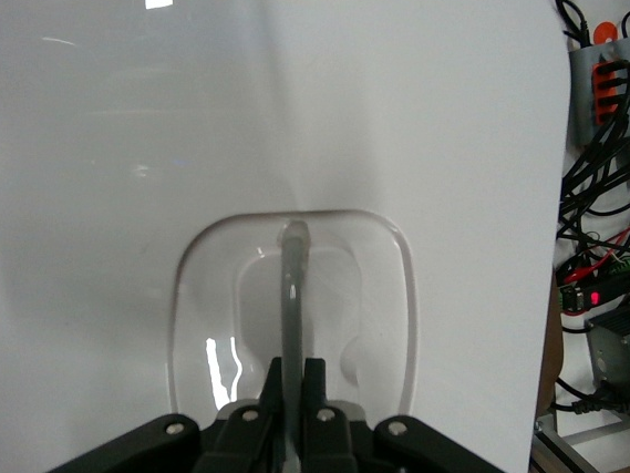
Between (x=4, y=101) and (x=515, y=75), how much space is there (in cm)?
17.3

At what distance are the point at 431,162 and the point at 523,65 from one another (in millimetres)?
49

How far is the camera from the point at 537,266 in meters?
0.175

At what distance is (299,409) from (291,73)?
0.112 m

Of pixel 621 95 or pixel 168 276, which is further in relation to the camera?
pixel 621 95

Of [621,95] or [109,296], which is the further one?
[621,95]

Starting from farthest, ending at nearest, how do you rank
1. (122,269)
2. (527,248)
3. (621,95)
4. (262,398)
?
(621,95) → (527,248) → (122,269) → (262,398)

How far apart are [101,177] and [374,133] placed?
96mm

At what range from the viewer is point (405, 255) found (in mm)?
166

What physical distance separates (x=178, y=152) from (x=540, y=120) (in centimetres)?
13.6

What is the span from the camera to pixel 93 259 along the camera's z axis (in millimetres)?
149

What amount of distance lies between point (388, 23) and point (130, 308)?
136 millimetres

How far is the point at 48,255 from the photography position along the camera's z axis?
0.145m

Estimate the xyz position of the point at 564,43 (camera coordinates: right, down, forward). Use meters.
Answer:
(0.094, -0.072, 0.158)

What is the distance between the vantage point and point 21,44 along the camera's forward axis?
0.430ft

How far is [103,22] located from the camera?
0.441ft

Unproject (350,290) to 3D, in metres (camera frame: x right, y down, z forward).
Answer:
(0.014, 0.021, 0.168)

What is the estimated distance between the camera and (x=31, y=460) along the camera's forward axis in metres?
0.154

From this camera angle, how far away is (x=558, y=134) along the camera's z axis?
165mm

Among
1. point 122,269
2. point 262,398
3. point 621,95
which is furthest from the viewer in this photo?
point 621,95

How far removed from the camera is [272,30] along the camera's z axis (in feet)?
0.475

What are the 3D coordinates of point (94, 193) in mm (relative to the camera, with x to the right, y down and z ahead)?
(-74, -15, 146)

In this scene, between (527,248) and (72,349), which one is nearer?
(72,349)
